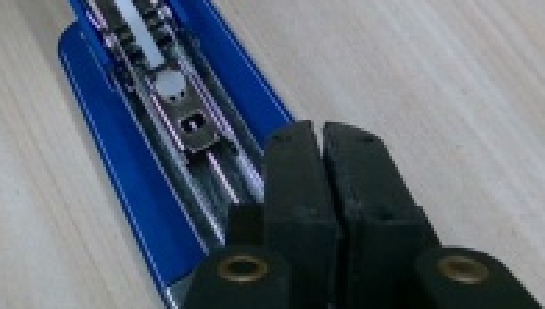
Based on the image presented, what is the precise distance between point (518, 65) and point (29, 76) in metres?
0.154

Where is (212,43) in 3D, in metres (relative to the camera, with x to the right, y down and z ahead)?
(-0.018, -0.034, 0.181)

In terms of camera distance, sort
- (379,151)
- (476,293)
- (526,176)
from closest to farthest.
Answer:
1. (476,293)
2. (379,151)
3. (526,176)

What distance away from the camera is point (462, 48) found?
19.1 centimetres

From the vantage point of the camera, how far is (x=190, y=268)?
158mm

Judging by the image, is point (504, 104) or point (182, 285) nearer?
point (182, 285)

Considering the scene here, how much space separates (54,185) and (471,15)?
0.141m

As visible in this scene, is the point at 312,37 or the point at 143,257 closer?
the point at 143,257

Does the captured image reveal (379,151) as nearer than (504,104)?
Yes

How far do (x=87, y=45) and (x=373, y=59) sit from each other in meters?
0.087

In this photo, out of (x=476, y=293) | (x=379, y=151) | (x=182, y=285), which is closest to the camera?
(x=476, y=293)

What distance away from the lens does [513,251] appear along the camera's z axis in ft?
0.566

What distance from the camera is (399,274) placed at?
0.077m

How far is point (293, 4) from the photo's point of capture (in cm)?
19.6

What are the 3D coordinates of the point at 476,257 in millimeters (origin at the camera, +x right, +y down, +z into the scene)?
(25, 12, 74)

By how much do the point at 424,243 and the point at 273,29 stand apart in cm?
12.9

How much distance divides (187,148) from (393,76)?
75 mm

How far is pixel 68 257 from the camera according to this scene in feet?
0.566

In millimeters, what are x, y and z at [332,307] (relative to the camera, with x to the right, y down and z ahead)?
(8, 21, 82)

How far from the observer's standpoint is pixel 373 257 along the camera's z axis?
0.251 feet

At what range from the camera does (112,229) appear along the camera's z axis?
0.573 feet

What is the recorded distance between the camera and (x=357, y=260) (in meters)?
0.077
